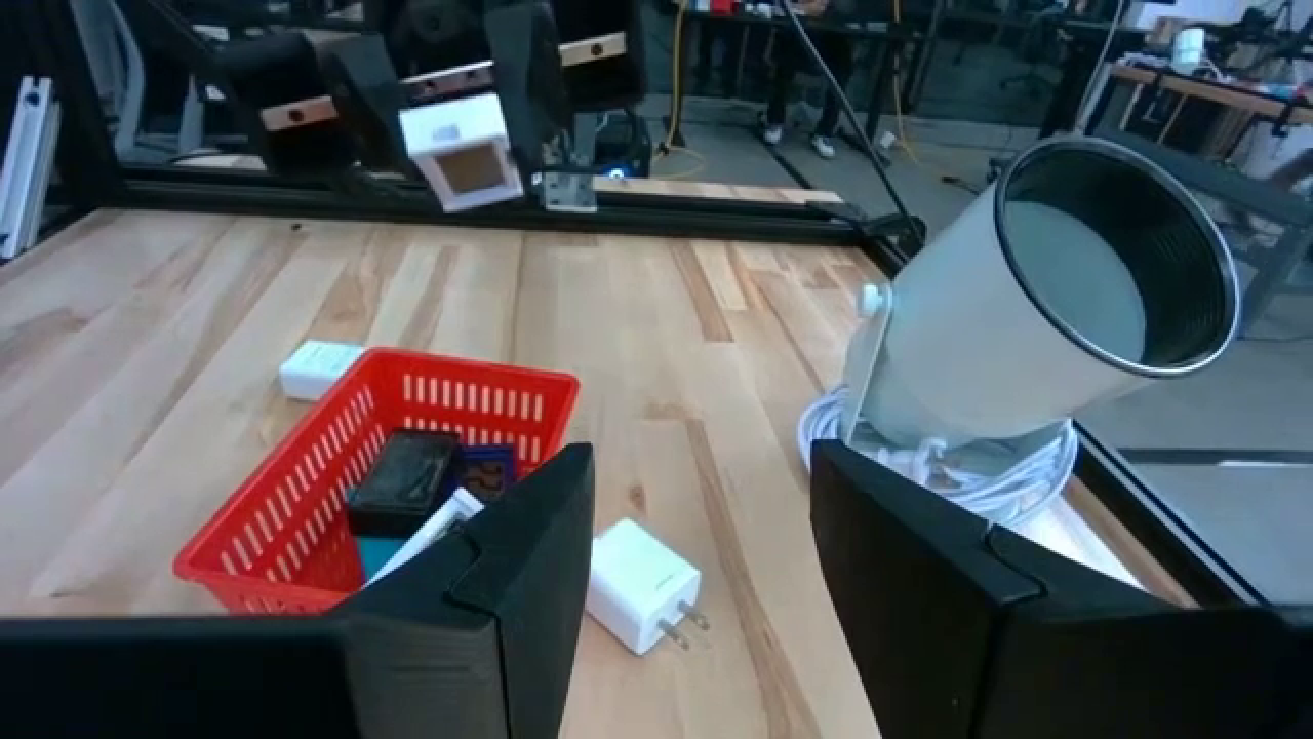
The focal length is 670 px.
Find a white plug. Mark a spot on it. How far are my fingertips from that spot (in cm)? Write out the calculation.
Where the fingertips would meet: pixel (718, 477), depth ≈ 10.9 cm
White plug: pixel (645, 581), depth ≈ 28.0 cm
Ahead = object depth − fingertip depth = 28.0 − 10.9 = 17.1 cm
Right of the fingertips ≈ -1.4 cm
Down from the fingertips ≈ 7.3 cm
Straight-line distance = √(ahead² + right² + down²) = √(17.1² + (-1.4)² + 7.3²) = 18.6 cm
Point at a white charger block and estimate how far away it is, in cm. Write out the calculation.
Position in the image: (454, 130)
Edge pixels: (416, 165), (508, 142)
Size in pixels = √((508 − 416)² + (165 − 142)²) = 95 px
True size ≈ 3.4 cm
Distance from the camera = focal length × true size ÷ size in pixels = 670 × 3.4 ÷ 95 = 24.0 cm
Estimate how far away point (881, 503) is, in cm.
8.0
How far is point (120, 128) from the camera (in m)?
0.61
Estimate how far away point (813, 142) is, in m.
4.00
